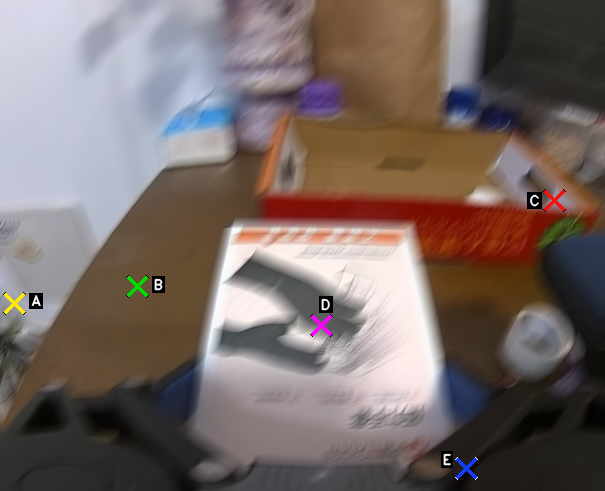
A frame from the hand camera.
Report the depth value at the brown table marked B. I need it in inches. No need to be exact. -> 12 in
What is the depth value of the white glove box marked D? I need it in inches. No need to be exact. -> 6 in
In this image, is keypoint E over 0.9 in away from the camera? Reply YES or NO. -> YES
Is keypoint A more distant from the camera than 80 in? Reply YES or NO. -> NO
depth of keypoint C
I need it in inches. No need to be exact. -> 14 in
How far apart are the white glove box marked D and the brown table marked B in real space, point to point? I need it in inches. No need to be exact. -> 9 in
